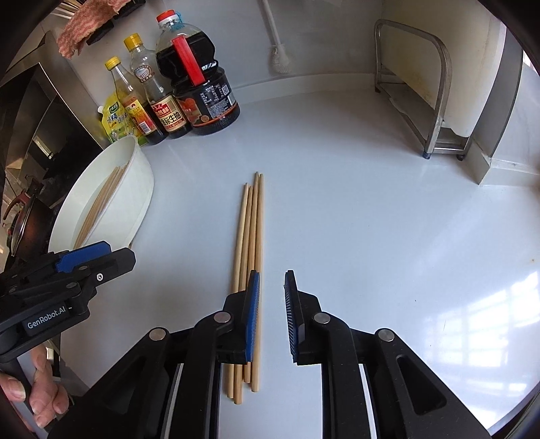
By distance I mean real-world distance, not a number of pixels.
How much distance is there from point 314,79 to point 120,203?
1.297 ft

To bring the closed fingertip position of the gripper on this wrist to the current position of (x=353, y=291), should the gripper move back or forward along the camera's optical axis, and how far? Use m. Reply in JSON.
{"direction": "forward", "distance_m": 0.038}

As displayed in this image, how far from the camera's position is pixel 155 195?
0.987ft

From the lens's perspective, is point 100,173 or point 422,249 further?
point 100,173

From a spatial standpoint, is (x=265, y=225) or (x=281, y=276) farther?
(x=265, y=225)

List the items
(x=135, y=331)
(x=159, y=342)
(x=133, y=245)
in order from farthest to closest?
(x=133, y=245) > (x=135, y=331) > (x=159, y=342)

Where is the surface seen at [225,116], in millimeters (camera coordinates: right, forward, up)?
(-81, 327, 203)

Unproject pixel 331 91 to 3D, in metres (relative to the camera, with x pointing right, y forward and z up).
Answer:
(0.121, 0.339, 0.281)

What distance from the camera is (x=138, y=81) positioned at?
0.898 ft

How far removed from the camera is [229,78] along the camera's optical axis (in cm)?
33.5

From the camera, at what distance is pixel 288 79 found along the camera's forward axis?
32.9 cm

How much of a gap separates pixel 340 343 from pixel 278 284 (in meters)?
0.13

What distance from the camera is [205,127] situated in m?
0.33

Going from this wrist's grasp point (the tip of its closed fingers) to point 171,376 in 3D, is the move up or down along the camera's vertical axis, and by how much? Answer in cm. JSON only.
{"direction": "down", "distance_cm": 1.9}

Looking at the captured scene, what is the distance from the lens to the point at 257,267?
0.20 m

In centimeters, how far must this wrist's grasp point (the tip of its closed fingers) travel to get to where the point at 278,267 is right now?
6.5

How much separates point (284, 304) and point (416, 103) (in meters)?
0.37

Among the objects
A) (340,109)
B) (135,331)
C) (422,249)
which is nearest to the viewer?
(422,249)

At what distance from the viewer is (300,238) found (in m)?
0.20

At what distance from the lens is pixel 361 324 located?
15.1cm

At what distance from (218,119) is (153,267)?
26.7 centimetres

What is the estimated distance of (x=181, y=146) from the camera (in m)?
0.36

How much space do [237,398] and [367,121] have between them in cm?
39.3

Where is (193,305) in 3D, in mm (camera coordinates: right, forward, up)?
(-81, 195, -78)

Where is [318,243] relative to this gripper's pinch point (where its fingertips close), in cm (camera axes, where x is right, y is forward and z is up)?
(4.4, 6.8, 2.3)

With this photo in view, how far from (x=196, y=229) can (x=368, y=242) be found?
19.3 cm
